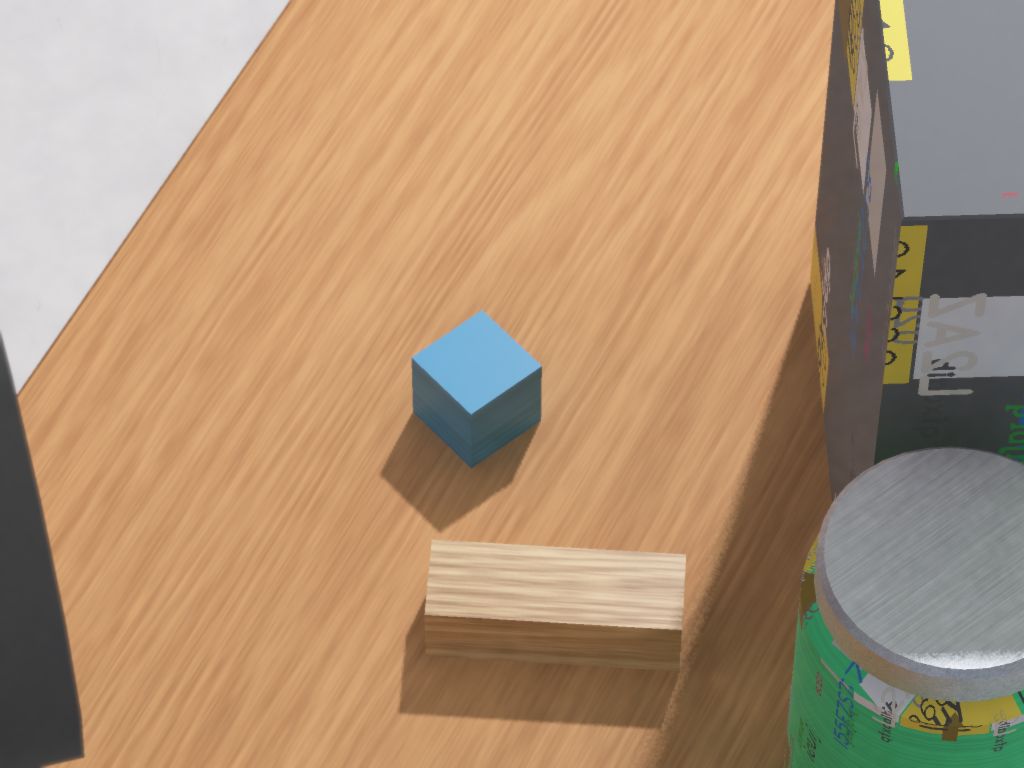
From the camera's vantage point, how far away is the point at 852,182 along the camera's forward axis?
52.12 inches

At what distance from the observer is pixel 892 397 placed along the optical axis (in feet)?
4.140

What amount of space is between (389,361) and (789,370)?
0.128 m

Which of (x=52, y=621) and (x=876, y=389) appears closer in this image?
(x=52, y=621)

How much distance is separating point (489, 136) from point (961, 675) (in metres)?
0.360

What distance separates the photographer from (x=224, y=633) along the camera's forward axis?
1.388 m

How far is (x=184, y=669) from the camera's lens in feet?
4.528

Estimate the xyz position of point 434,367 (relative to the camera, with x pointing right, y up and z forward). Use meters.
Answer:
(-0.024, 0.005, 1.413)

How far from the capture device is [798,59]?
1526 millimetres

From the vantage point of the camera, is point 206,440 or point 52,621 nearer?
point 52,621

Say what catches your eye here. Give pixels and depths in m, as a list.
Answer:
- block (555, 605): 1.367 m

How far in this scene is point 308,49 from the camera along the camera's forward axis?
5.014ft

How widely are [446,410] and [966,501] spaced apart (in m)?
0.228

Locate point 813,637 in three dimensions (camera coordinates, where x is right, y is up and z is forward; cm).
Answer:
(8.2, -6.9, 123.8)

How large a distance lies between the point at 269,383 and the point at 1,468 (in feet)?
2.853

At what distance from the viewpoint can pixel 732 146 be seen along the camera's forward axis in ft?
4.933

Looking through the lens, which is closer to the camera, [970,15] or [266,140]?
[970,15]

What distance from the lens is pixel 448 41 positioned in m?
1.531
